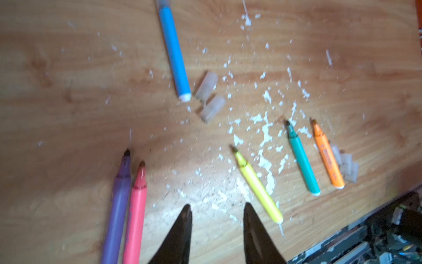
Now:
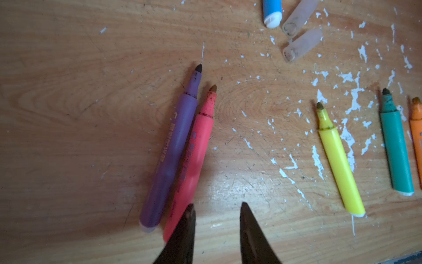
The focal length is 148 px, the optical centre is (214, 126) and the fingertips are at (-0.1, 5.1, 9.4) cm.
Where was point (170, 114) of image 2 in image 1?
[110, 191]
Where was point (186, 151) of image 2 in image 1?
[128, 218]
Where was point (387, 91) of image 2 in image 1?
[288, 123]
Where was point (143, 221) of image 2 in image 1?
out of view
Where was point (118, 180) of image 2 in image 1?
[75, 254]
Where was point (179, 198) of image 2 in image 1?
[126, 256]
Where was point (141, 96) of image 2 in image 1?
[82, 184]
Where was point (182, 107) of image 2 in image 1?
[116, 189]
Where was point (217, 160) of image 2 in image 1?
[157, 214]
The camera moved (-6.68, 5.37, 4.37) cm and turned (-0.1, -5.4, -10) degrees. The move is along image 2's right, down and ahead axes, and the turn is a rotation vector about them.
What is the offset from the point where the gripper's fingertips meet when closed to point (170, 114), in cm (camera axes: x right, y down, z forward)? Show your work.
Same point in image 1: (110, 191)
Lens distortion: small, but non-square pixels can throw off triangulation
Estimated depth ≈ 12.2 cm
Right of the camera = (x - centre x) · depth / focal length = (170 - 214) · 12.2 / 148 = -3.6 cm
Down from the camera = (y - centre y) · depth / focal length = (114 - 126) · 12.2 / 148 = -1.0 cm
Offset = (right, down, depth) - fingertips = (-3.6, -1.0, 12.2) - (-0.1, 5.1, 9.4) = (-3.5, -6.1, 2.8) cm
Would closing now pinch that exact spot? no
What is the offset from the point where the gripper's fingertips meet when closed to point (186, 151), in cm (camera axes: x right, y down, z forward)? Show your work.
Same point in image 1: (128, 218)
Lens distortion: small
Without the rotation = (128, 218) rotated by (0.1, 5.4, 10) degrees = (132, 199)
Parallax in x = 132 - 186 = -54 px
Pixels from centre = 132 - 214 = -82 px
Depth = (focal length · move right - pixels from centre · move ahead) / parallax = (148 · (-6.68) - (-82) · 4.37) / (-54) = (-988.64 - (-358.34)) / (-54) = -630.3 / (-54) = 11.7 cm
Right of the camera ≈ -2.2 cm
Down from the camera ≈ 1.8 cm
Offset = (right, down, depth) - fingertips = (-2.2, 1.8, 11.7) - (-0.1, 5.1, 9.4) = (-2.1, -3.3, 2.3) cm
Would closing now pinch that exact spot? no
